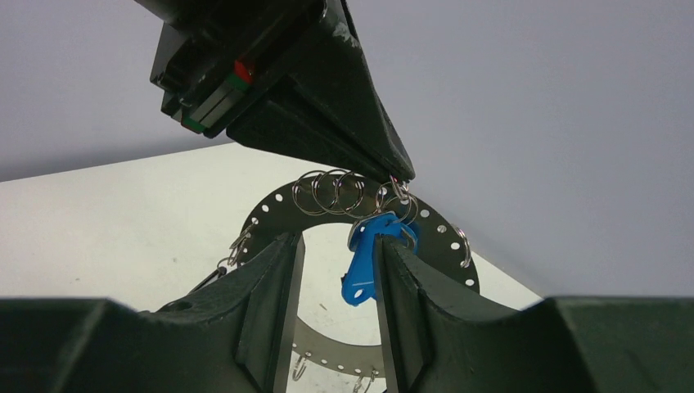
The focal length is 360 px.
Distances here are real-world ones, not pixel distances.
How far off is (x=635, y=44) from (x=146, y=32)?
0.704 meters

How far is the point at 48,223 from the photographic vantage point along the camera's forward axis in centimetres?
42.0

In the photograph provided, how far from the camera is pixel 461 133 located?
0.695 metres

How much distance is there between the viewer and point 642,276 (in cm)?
58.3

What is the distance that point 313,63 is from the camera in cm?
10.5

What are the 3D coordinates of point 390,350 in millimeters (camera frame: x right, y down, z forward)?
(14, 46, 107)

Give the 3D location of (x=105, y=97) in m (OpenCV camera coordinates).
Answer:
(-0.344, -0.142, 0.508)

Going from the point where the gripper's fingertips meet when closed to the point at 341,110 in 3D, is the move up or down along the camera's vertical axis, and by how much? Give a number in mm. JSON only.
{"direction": "up", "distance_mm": 48}

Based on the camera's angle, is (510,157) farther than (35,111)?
Yes

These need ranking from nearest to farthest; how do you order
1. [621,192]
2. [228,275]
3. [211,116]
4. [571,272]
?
1. [228,275]
2. [211,116]
3. [621,192]
4. [571,272]

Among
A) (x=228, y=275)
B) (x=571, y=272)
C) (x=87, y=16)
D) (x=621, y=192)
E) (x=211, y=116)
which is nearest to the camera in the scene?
(x=228, y=275)

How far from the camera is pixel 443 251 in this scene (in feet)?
0.541

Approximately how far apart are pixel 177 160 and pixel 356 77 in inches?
23.05

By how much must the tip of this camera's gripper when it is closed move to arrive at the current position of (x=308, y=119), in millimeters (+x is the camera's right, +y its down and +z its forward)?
(-10, -45, -25)

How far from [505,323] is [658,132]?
667 mm

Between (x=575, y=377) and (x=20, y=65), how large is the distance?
57.9 cm

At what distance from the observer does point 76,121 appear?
49.4cm

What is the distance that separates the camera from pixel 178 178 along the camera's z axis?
22.58 inches

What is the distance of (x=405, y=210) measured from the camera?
160mm

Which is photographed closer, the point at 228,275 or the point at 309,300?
the point at 228,275

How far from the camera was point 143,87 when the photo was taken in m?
0.542

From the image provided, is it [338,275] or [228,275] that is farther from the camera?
[338,275]

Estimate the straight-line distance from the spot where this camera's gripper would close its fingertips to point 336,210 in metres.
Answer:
0.015

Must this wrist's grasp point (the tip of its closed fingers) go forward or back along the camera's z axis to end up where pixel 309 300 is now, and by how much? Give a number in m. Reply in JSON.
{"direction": "forward", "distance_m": 0.308}

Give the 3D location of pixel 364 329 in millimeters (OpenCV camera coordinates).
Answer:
(25, 168, 447)

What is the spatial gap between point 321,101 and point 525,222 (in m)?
0.659

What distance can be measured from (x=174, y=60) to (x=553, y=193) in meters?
0.672
